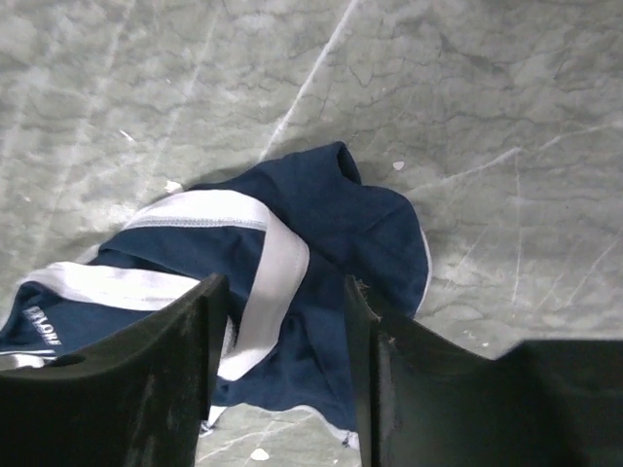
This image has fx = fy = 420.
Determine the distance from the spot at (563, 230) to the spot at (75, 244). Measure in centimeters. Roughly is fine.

About 22 cm.

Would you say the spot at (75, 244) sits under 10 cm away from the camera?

No.

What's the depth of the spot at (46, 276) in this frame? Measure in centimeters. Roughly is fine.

About 18 cm.

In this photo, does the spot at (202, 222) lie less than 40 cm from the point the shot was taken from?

Yes.

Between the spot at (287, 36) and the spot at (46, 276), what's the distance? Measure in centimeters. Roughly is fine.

About 14 cm.

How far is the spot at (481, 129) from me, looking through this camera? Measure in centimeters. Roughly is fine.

About 16 cm.

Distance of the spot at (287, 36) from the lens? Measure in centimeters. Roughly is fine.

About 16 cm.

